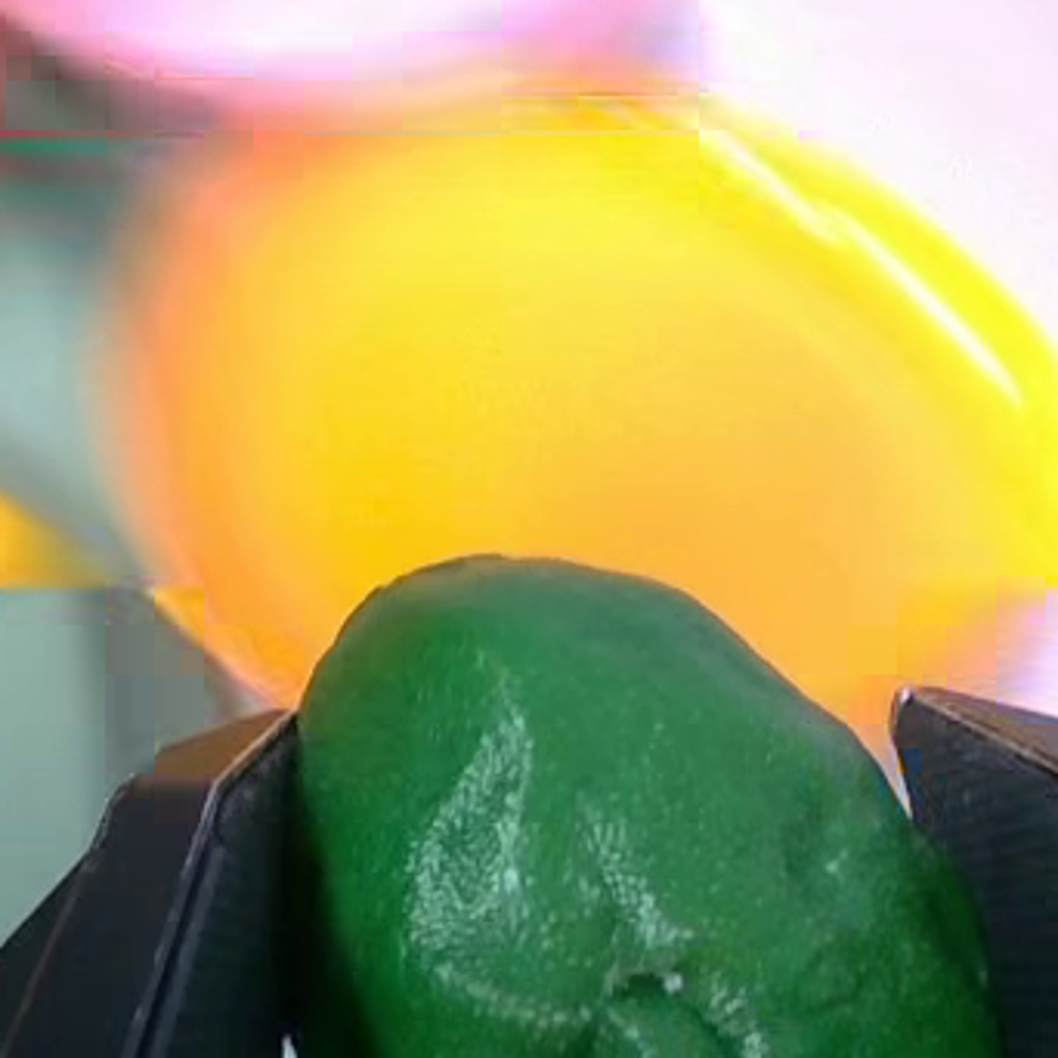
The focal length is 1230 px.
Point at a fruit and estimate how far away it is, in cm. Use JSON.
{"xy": [641, 988], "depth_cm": 7.0}
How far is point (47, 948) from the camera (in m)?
0.066
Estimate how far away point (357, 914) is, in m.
0.078
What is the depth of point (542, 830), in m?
0.074
